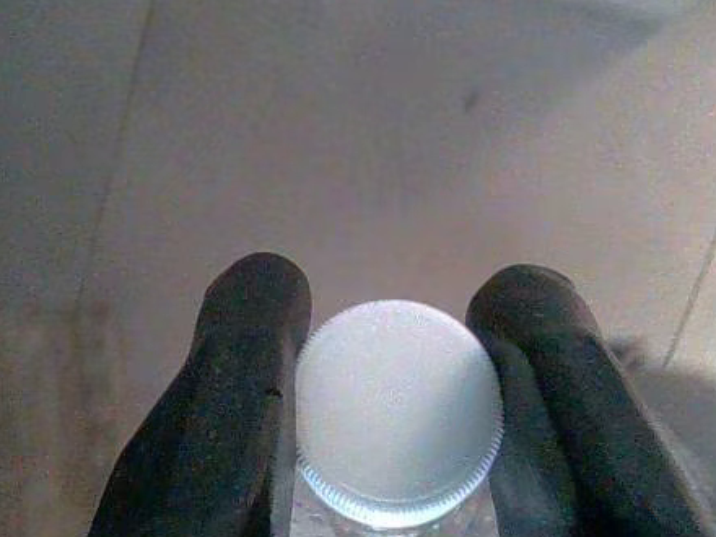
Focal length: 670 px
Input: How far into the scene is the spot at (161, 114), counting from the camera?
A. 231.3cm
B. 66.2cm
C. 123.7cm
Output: B. 66.2cm
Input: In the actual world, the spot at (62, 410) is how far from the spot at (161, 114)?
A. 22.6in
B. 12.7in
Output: B. 12.7in
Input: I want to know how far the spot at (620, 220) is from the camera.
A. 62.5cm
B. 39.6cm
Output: A. 62.5cm
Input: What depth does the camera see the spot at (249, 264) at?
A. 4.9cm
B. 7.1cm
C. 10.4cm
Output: C. 10.4cm
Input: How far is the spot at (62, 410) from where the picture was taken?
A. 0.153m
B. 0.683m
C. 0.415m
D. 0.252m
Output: B. 0.683m
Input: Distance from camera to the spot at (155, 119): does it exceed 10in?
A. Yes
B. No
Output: A. Yes
